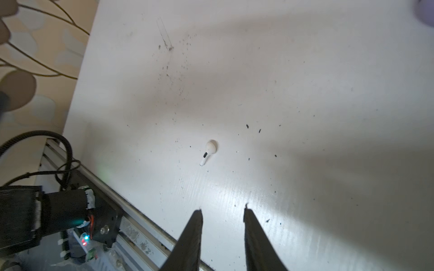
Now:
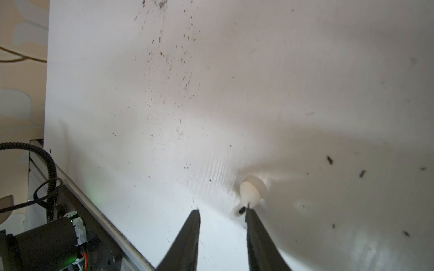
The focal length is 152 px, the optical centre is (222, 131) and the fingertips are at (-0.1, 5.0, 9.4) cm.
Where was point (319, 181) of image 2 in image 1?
[243, 137]
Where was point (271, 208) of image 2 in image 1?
[221, 156]
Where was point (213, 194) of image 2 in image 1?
[191, 154]
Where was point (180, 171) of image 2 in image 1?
[172, 144]
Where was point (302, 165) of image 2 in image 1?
[236, 131]
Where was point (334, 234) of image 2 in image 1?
[249, 163]
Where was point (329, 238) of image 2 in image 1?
[247, 166]
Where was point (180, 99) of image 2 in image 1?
[176, 100]
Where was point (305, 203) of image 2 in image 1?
[237, 150]
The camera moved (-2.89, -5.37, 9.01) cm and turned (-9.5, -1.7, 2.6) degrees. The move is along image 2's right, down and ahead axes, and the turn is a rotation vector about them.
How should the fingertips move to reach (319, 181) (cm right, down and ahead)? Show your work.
Same point in image 1: (243, 137)
Lens distortion: small
Without the rotation = (243, 137) rotated by (9.5, 1.7, -2.6) degrees = (247, 111)
Disparity in x = 247 − 319 = -72 px
Pixels from centre = 247 − 222 = 25 px
Depth = (focal length × move right − pixels from centre × move ahead) ÷ disparity = (152 × (-2.89) − 25 × 9.01) ÷ (-72) = (-439.28 − 225.25) ÷ (-72) = -664.53 ÷ (-72) = 9.2 cm
Right of the camera ≈ 5.9 cm
Down from the camera ≈ 2.8 cm
Offset = (right, down, depth) − fingertips = (5.9, 2.8, 9.2) − (-0.1, 5.0, 9.4) = (6.0, -2.2, -0.2) cm
Would closing now pinch that exact spot? no
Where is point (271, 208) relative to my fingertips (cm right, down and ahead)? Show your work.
Same point in image 1: (221, 156)
Lens distortion: small
Without the rotation = (221, 156) rotated by (9.5, 1.7, -2.6) degrees = (226, 131)
Disparity in y = 131 − 208 = -77 px
Pixels from centre = 131 − 131 = 0 px
Depth = (focal length × move down − pixels from centre × move ahead) ÷ disparity = (152 × (-5.37) − 0 × 9.01) ÷ (-77) = (-816.24 − 0) ÷ (-77) = -816.24 ÷ (-77) = 10.6 cm
Right of the camera ≈ 3.4 cm
Down from the camera ≈ 5.1 cm
Offset = (right, down, depth) − fingertips = (3.4, 5.1, 10.6) − (-0.1, 5.0, 9.4) = (3.5, 0.1, 1.2) cm
Would closing now pinch that exact spot? maybe
